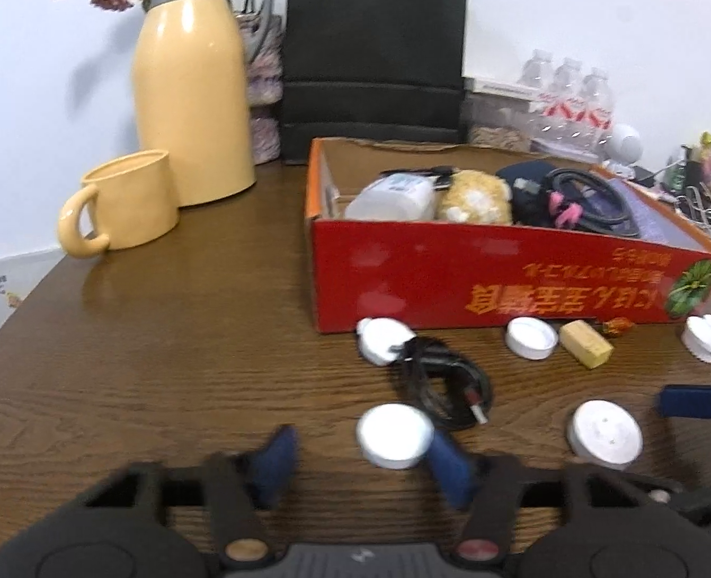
Estimate the distance between the camera and the wooden table at (150, 362). Report lengths in cm.
20.5
Estimate the distance between the camera and the white cap at (393, 435). Report lengths in cm.
15.6
Estimate depth: point (630, 74). Report lengths in cm.
55.3
Between the white cap at (393, 435) and the wooden table at (150, 362), what's the distance in cm?
14.6
Where along the depth axis is point (174, 299), counting from the camera in cm?
26.1
What's the distance from my viewpoint to point (200, 316) in cm?
24.3
Estimate the distance that separates point (297, 177) and point (598, 108). Report lengths in cm.
54.5
Depth to point (297, 177), please. Report lengths in cm.
49.9
